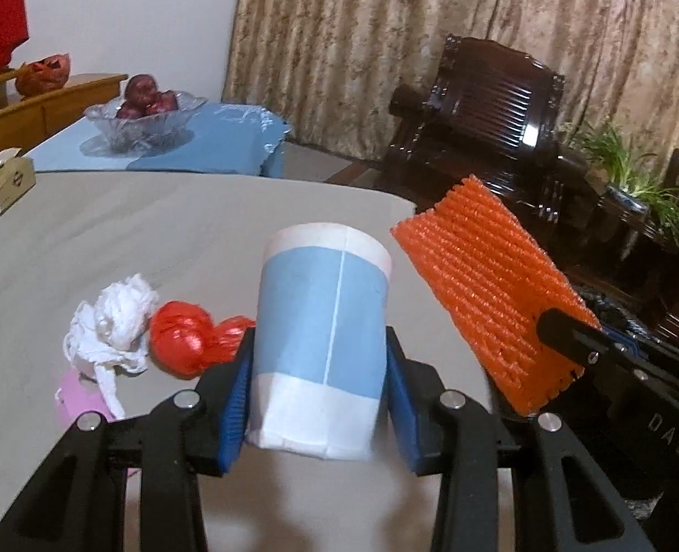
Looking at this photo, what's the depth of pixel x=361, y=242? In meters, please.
Close to 0.112 m.
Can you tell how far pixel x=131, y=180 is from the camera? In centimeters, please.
Somewhere near 45.3 cm.
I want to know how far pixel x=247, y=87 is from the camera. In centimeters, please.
I'd estimate 214.7 cm.
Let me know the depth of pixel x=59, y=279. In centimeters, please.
Pixel x=59, y=279 sits about 26.9 cm away.
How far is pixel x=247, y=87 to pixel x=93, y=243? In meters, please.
Best guess: 2.300 m.
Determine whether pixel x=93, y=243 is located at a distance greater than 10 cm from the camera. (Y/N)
Y.
